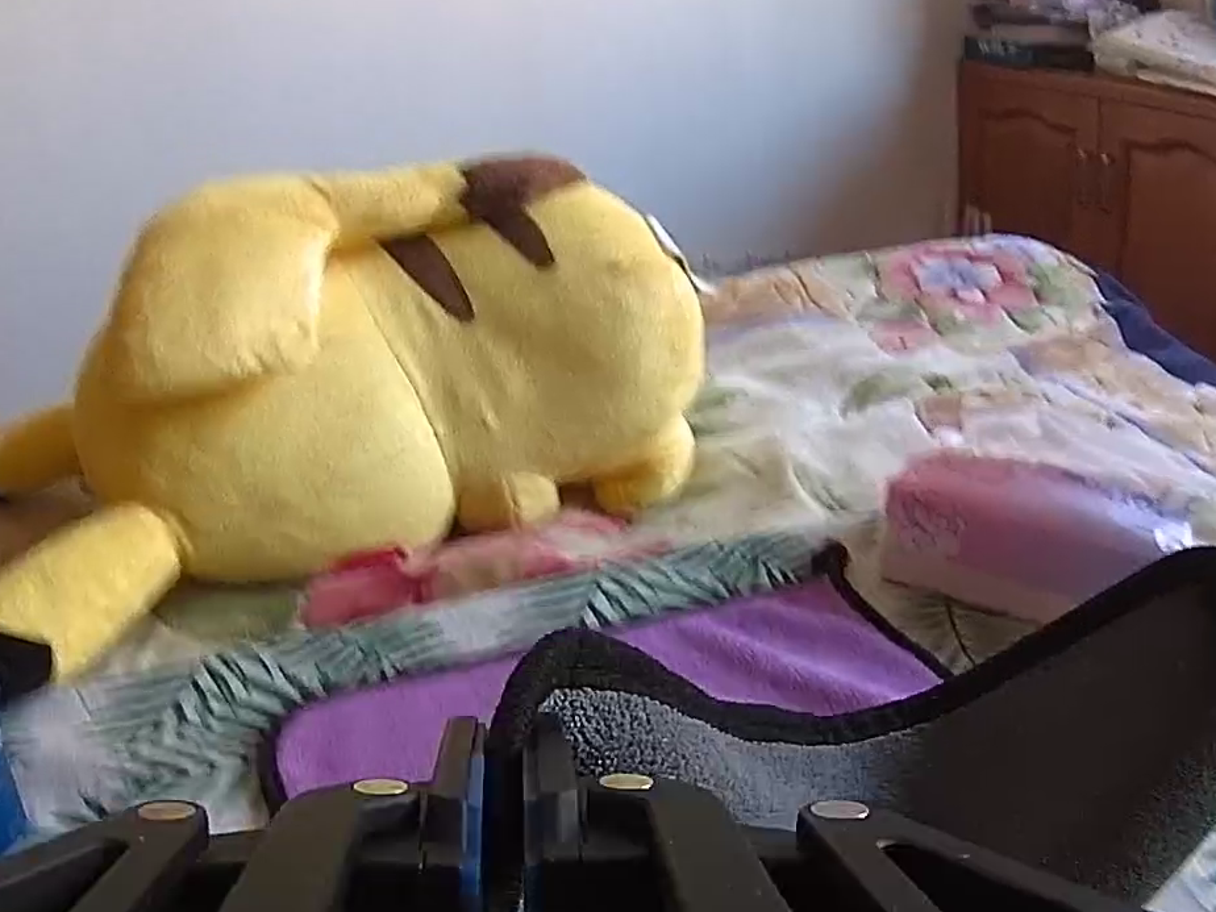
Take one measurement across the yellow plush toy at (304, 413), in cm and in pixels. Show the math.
Real span ≈ 22.2 cm
Opposite edges: (235, 181), (347, 557)
Apparent span = √((347 - 235)² + (557 - 181)²) = 392 px
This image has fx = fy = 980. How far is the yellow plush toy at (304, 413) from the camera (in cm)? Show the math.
Distance = focal length × real span / apparent span = 980 × 22.2 / 392 = 55.5 cm
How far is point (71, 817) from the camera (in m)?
0.356
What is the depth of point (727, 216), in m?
1.674
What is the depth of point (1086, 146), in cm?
139.2
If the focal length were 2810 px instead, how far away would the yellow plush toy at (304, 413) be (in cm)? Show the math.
Distance = focal length × real span / apparent span = 2810 × 22.2 / 392 = 159.1 cm
